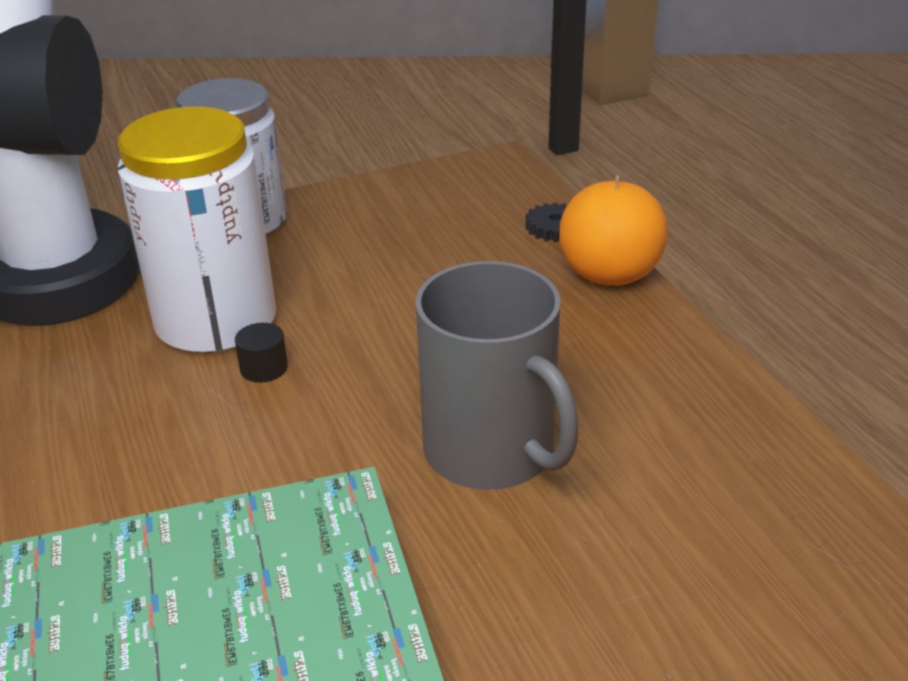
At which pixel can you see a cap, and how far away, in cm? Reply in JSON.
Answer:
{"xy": [261, 352], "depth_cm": 72.0}

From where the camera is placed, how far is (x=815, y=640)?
0.554 meters

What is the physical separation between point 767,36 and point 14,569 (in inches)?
130.44

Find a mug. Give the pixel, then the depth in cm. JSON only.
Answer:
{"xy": [492, 379], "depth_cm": 59.8}

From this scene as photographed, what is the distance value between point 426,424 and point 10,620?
248mm

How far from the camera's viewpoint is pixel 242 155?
0.708m

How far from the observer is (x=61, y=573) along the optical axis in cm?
55.8

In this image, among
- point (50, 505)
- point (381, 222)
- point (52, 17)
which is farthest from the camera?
point (381, 222)

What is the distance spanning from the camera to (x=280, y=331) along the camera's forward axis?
736 millimetres

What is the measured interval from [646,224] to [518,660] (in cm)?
35.2

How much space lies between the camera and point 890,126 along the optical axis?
303.4 cm

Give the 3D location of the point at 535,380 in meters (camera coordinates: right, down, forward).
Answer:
(0.046, 0.023, 0.610)

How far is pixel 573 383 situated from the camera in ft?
2.387

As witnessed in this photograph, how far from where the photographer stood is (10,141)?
0.723 m

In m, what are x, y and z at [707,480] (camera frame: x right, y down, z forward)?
(0.152, 0.084, 0.650)

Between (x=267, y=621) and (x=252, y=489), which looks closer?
(x=267, y=621)

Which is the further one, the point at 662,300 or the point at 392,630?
the point at 662,300

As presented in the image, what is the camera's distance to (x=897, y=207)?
8.757 feet

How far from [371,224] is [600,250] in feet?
0.711
